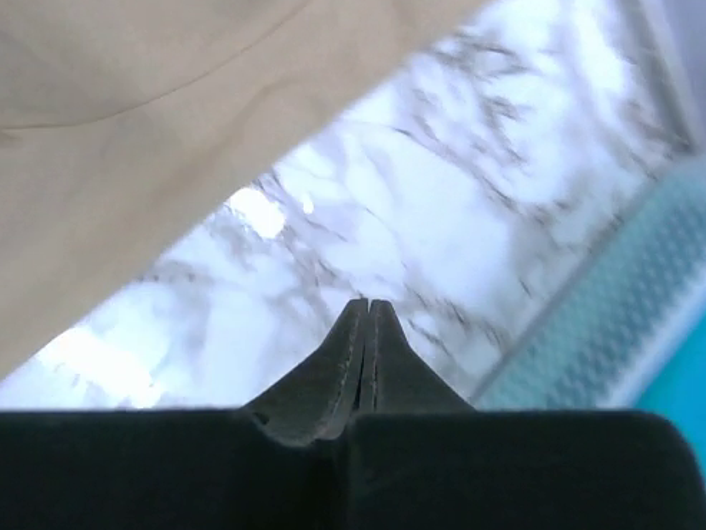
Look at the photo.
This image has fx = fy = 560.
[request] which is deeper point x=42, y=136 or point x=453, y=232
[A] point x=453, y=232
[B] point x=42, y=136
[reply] [A]
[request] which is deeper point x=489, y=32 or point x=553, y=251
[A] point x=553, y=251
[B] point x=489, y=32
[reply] [A]
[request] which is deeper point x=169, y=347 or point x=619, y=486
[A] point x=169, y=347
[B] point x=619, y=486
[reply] [A]
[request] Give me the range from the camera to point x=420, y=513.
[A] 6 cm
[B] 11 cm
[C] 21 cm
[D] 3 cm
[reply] [D]
